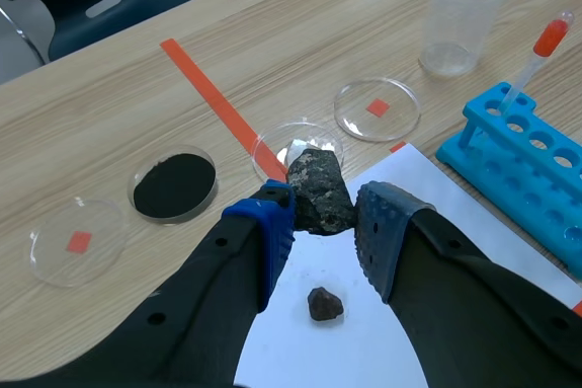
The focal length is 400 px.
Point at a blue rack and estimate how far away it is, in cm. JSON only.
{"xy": [566, 172], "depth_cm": 28.5}
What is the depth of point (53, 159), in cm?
42.5
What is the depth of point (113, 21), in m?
1.064
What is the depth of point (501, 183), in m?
0.351
